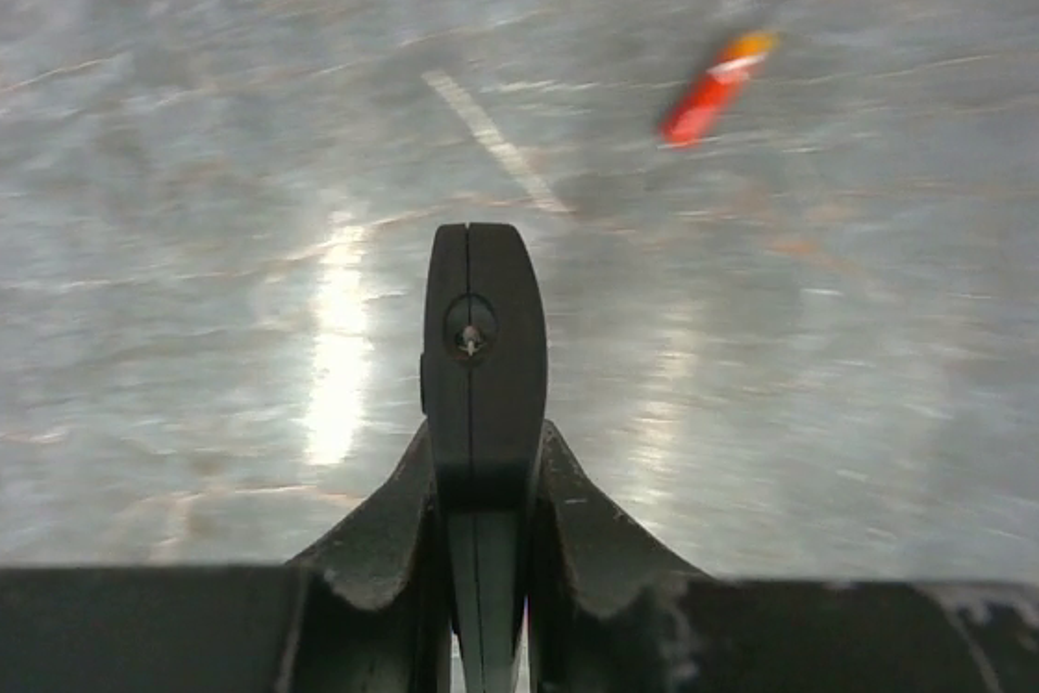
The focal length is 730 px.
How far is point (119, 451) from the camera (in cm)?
26.4
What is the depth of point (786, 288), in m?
0.254
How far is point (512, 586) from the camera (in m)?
0.096
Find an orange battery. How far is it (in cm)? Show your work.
Location: (743, 56)
Edges: (671, 143), (762, 32)
Size in the image = √((762 − 671)² + (143 − 32)²) = 144 px
Real size ≈ 4.4 cm
Depth = focal length × real size / size in the image = 730 × 4.4 / 144 = 22.3 cm
